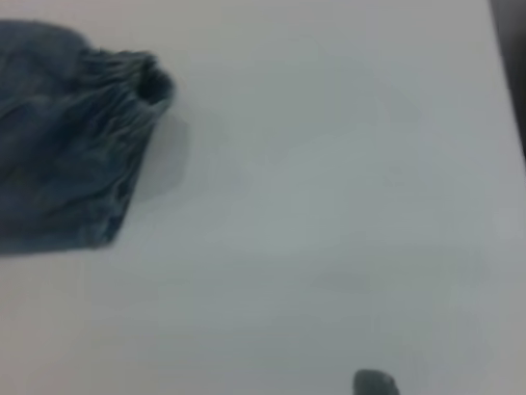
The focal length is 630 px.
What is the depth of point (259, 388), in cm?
40.7
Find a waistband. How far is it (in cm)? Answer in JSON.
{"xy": [124, 94], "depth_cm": 42.2}
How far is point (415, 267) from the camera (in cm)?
44.9
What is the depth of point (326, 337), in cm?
42.3
